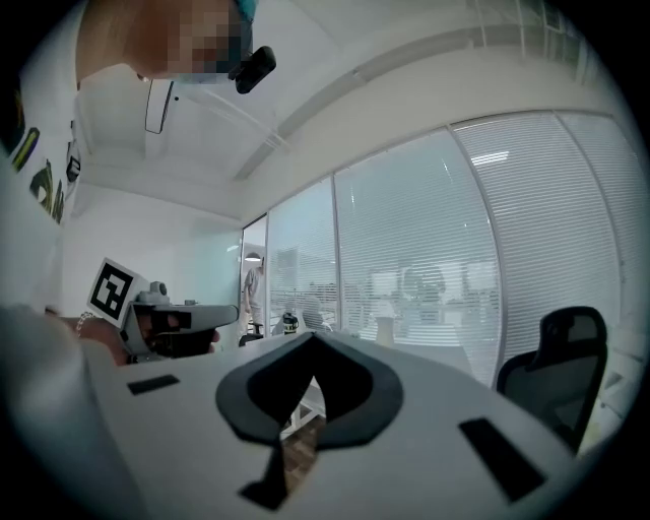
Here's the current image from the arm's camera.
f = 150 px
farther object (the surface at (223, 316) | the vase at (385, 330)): The vase at (385, 330).
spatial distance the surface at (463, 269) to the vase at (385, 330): 65 centimeters.
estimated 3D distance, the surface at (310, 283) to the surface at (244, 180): 288 centimeters.
